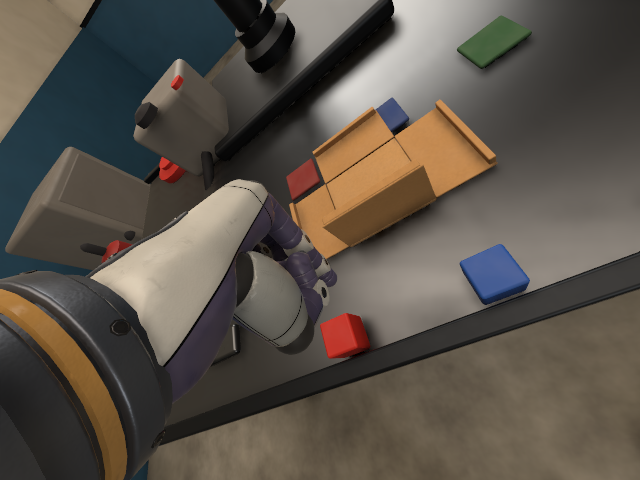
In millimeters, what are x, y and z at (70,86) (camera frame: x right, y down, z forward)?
(-2738, -1685, 2743)

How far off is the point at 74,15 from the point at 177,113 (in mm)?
4594

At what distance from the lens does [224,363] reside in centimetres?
52.2

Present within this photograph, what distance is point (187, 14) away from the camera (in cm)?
351.4

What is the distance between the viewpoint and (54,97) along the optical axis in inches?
99.61

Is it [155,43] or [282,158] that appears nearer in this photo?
[282,158]

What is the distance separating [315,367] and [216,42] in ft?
16.350

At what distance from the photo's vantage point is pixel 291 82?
2.210 ft

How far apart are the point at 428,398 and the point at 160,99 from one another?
139.8cm

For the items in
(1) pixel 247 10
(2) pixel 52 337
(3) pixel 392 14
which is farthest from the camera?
(1) pixel 247 10

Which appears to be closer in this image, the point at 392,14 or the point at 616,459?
the point at 392,14

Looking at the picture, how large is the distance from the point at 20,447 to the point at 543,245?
0.412m

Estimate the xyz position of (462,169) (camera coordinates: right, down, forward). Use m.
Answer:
(0.215, -0.106, 0.377)

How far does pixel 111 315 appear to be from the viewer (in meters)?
0.056

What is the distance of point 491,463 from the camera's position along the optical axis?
2.820 ft

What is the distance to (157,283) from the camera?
0.225ft

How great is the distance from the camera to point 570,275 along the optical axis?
0.919ft

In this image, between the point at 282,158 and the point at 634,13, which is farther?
the point at 282,158

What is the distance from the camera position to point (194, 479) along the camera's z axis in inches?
59.44

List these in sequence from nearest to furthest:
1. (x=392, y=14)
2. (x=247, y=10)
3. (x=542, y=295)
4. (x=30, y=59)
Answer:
(x=542, y=295) → (x=392, y=14) → (x=247, y=10) → (x=30, y=59)

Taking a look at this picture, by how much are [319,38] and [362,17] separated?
0.126m

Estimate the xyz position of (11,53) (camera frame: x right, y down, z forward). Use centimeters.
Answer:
(-299.0, -180.8, 242.3)

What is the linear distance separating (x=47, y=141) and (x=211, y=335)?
11.186 ft
